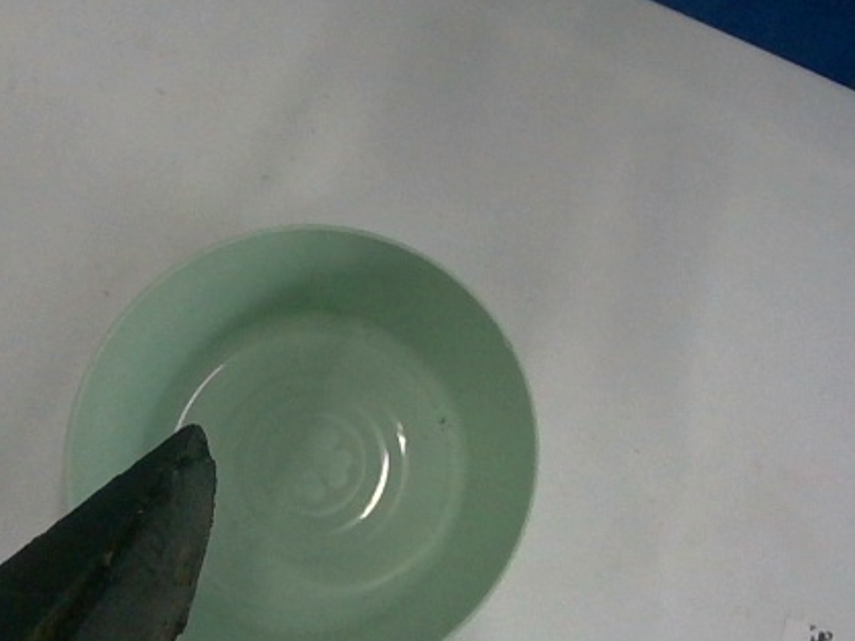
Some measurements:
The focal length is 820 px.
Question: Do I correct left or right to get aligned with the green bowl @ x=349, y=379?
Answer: left

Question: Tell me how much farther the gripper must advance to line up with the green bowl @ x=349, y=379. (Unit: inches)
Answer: 5

